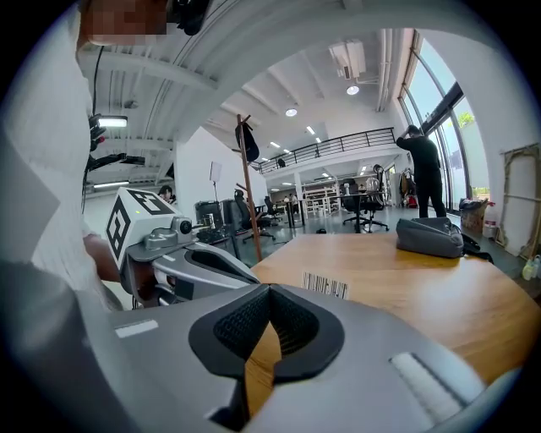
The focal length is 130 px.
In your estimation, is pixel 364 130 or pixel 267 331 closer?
pixel 267 331

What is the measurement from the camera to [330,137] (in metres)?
4.74

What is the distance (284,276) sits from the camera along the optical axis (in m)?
0.44

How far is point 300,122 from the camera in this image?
465.4 cm

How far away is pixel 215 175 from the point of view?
2463 millimetres

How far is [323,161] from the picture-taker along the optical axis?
5042 mm

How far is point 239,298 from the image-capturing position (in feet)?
0.26

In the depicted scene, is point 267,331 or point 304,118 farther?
point 304,118

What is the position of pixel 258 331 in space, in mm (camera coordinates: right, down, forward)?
(-10, 91, 86)

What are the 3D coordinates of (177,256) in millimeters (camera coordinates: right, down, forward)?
(-104, 40, 123)

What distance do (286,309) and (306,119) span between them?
21.098 ft

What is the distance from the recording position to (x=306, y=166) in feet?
17.70

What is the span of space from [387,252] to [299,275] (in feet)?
1.33

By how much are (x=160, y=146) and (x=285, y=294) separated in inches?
141.98

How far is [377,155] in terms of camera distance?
391.6 cm

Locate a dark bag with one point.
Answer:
(431, 235)

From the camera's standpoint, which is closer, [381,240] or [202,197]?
[381,240]

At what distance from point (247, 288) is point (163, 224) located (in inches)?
5.19
